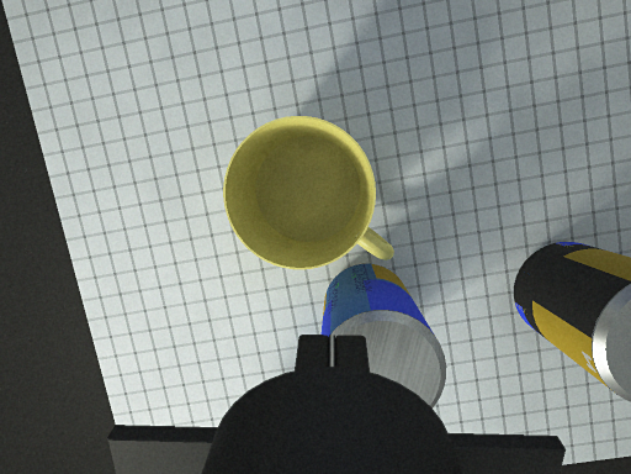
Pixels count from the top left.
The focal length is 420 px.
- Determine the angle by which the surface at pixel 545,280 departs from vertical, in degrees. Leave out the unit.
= 0
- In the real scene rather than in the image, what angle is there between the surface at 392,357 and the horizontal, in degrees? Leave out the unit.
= 0
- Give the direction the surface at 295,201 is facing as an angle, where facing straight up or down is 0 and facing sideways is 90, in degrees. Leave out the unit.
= 0
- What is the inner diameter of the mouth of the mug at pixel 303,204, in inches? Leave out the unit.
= 3.4
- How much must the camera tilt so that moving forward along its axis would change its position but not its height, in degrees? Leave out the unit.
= 81
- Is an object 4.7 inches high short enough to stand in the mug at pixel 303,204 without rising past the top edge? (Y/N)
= N
